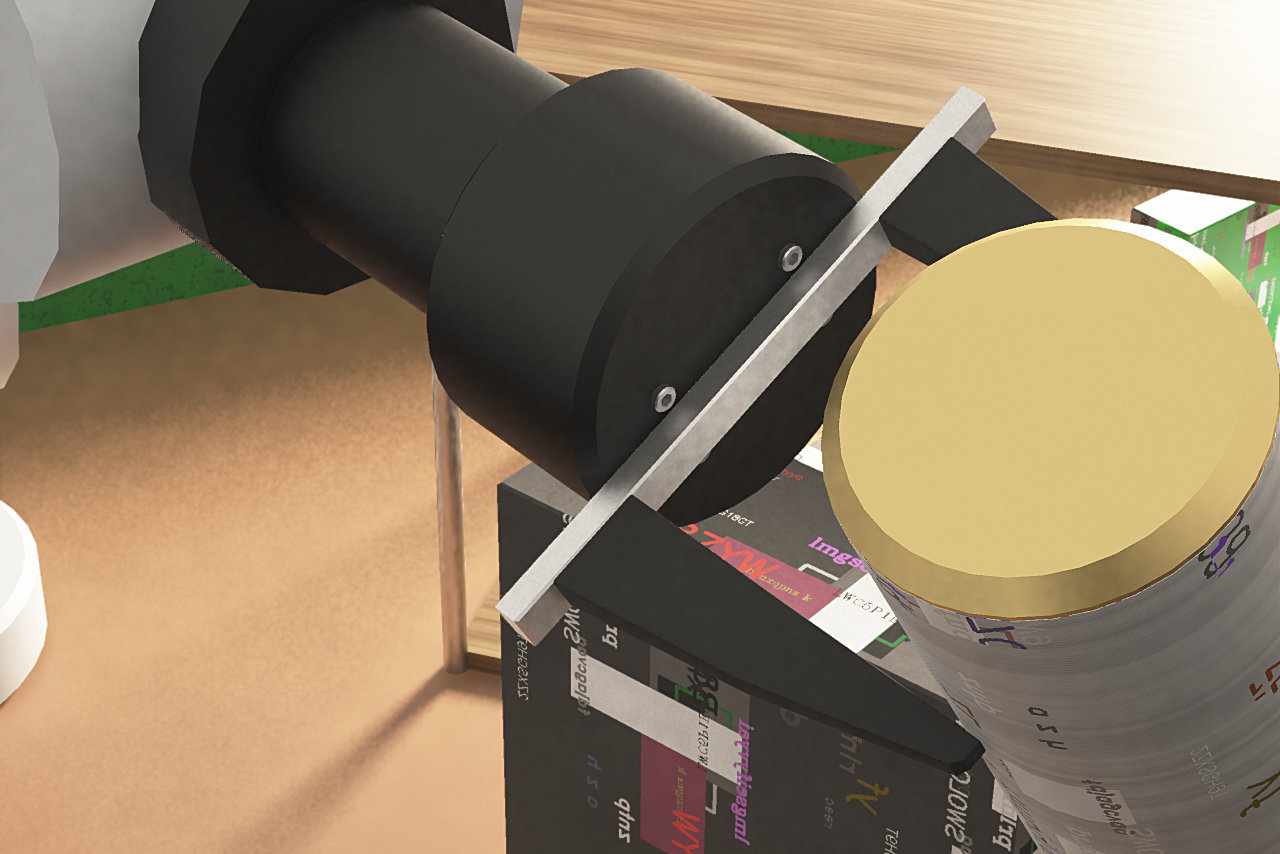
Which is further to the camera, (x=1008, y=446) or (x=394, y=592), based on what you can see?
(x=394, y=592)

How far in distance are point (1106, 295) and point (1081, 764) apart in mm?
72

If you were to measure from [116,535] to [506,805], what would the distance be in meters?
0.308

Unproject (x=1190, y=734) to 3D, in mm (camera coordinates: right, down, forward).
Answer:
(81, 45, 397)

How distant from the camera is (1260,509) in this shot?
1.214 feet

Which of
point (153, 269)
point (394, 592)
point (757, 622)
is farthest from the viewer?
point (153, 269)

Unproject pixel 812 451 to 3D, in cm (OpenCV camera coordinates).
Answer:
(6.4, 0.9, 99.8)

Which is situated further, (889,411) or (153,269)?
(153,269)

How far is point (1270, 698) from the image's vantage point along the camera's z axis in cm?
40.0

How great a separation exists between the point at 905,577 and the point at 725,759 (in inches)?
13.11

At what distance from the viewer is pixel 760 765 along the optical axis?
0.694 m

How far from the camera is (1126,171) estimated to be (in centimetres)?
78.2

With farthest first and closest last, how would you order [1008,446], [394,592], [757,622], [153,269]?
[153,269] → [394,592] → [757,622] → [1008,446]

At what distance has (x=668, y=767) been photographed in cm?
71.9

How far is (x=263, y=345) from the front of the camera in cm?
114.5

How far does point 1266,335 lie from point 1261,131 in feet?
1.429

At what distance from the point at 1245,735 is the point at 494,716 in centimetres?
55.9

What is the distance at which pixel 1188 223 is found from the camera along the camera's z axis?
1052 mm

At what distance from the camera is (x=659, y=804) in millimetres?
728

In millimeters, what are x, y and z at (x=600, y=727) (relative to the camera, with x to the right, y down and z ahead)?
(-11, 81, 730)

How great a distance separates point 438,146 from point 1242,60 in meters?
0.406

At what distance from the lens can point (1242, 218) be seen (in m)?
1.064

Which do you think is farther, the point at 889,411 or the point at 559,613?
the point at 559,613
